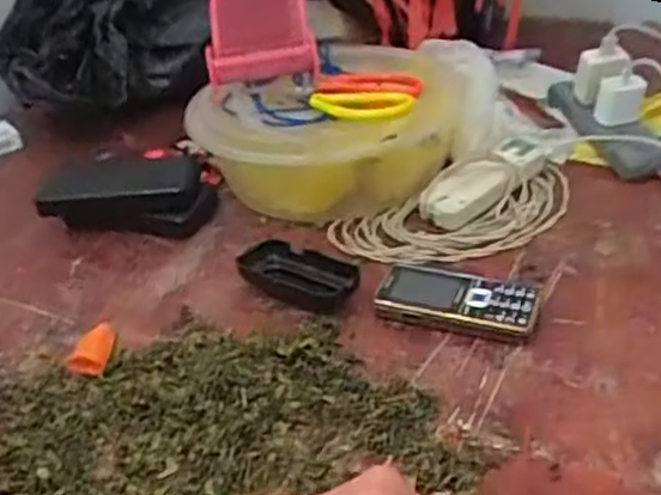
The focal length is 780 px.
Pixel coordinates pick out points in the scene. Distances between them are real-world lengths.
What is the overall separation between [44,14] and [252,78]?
363 millimetres

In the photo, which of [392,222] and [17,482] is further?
[392,222]

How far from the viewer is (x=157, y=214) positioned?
2.443 ft

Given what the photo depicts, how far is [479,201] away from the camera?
0.70 m

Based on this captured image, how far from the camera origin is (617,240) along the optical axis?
656 mm

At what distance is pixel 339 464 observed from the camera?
506 millimetres

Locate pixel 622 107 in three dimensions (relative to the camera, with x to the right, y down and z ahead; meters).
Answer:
(0.273, -0.132, 0.738)

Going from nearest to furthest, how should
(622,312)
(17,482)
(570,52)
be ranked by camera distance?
(17,482) → (622,312) → (570,52)

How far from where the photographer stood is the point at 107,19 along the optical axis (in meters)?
0.98

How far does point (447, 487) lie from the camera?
0.48 metres

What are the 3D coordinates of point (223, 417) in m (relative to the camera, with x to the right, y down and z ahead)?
(-0.072, 0.115, 0.526)

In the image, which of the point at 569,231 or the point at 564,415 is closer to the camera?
the point at 564,415

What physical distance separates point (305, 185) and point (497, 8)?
0.992 ft

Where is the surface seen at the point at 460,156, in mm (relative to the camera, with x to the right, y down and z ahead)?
(120, -85, 726)

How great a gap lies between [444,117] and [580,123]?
0.14 meters

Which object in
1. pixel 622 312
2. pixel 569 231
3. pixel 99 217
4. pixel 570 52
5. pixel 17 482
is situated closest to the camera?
pixel 17 482

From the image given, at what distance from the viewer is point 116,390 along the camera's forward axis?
56.7cm

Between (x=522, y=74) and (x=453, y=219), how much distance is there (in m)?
0.24

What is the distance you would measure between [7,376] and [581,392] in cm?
42.7

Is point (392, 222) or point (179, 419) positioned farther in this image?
point (392, 222)

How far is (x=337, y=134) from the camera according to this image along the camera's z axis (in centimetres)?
72.0

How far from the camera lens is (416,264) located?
668 mm

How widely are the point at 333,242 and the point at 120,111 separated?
1.263 ft
